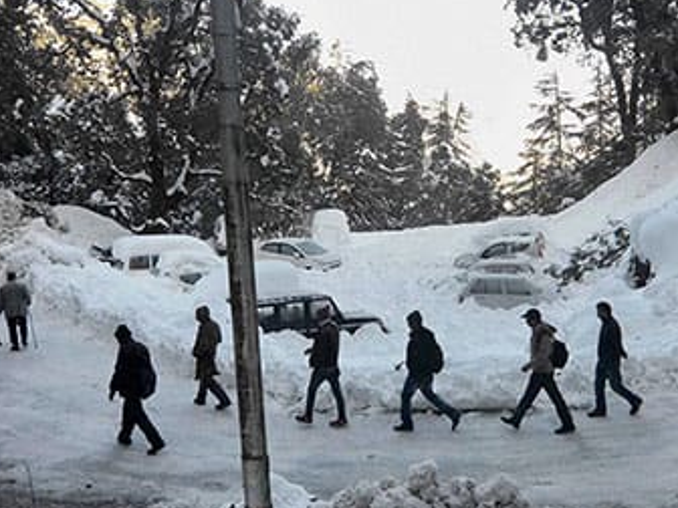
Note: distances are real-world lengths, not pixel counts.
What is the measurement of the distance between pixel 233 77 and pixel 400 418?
6.94 m

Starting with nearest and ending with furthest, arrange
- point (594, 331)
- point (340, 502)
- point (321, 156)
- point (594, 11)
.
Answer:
point (340, 502) → point (594, 331) → point (594, 11) → point (321, 156)

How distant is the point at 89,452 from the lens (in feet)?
37.5

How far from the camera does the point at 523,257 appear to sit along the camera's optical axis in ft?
85.8

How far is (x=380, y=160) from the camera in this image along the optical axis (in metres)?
58.7

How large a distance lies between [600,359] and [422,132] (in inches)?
2171

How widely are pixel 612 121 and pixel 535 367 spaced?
49.1 meters

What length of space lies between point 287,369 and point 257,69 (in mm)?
25931

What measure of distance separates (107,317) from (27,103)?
22.4 metres

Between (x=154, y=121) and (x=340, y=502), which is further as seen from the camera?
(x=154, y=121)

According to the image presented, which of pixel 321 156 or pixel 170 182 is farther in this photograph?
pixel 321 156

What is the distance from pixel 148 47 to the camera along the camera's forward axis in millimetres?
37565

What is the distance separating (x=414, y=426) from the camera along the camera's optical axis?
11530 mm

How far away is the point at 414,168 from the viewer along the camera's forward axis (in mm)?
63295

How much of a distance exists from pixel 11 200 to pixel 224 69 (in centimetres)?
3097

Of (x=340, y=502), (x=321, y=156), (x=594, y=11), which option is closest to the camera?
(x=340, y=502)

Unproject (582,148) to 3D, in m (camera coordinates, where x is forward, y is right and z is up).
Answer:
(58.17, 16.71, 7.21)

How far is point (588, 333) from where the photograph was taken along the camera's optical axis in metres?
15.6

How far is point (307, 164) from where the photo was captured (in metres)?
53.2

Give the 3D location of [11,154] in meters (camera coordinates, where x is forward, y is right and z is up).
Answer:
(39.06, -13.74, 4.27)

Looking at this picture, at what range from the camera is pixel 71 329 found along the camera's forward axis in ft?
61.7

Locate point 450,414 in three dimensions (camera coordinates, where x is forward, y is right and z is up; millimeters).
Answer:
(11425, 1514, -2106)
